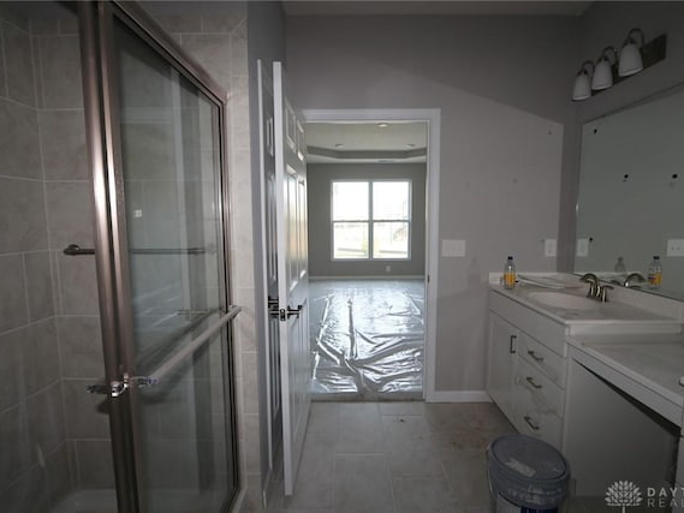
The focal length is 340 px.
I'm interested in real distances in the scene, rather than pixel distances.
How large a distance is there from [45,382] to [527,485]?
203 centimetres

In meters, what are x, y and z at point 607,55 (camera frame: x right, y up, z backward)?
(1.66, 1.25, -2.06)

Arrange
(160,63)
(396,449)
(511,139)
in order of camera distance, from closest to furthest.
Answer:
(160,63) < (396,449) < (511,139)

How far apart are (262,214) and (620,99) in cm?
222

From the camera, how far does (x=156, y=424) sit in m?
1.16

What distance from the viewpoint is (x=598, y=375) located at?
4.63 feet

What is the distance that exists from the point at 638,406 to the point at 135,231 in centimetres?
219

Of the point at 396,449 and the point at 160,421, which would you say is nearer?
the point at 160,421

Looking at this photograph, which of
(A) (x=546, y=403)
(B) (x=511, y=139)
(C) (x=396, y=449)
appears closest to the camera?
(A) (x=546, y=403)

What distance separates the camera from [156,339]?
1.16 meters

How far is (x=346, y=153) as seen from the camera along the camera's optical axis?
6899mm

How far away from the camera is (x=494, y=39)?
2324 mm

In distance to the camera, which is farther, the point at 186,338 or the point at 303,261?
the point at 303,261

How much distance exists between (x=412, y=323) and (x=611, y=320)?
9.58 feet

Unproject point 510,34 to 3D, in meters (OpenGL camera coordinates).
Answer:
(1.17, 1.54, -2.32)

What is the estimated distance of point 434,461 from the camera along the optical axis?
6.31 ft

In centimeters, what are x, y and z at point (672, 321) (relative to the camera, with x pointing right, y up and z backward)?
(156, -31, -155)

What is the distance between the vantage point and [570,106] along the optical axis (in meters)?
2.36

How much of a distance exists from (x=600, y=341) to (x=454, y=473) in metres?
1.02

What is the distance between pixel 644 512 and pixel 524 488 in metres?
0.77

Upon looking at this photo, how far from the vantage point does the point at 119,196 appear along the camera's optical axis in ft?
2.67

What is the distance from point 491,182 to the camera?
2.43 metres

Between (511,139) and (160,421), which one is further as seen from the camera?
(511,139)
